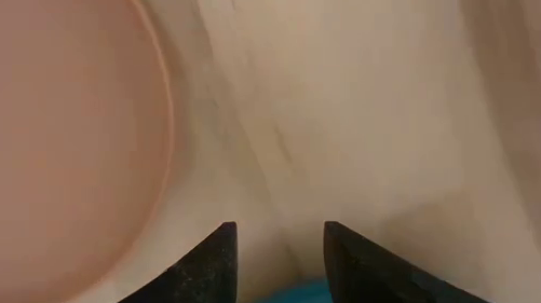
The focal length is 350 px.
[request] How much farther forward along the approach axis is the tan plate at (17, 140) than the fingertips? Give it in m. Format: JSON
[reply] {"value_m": 0.060}
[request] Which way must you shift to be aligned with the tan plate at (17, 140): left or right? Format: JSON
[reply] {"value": "left"}
